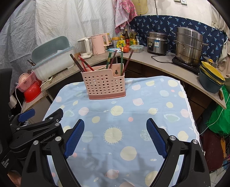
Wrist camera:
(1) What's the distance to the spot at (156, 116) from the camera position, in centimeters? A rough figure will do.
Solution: 32 cm
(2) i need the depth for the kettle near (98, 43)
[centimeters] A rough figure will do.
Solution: 82 cm
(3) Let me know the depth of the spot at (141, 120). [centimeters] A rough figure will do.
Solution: 32 cm
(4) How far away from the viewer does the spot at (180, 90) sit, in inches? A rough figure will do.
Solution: 15 in
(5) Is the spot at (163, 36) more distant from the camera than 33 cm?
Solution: yes
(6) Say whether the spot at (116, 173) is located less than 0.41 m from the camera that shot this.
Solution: yes
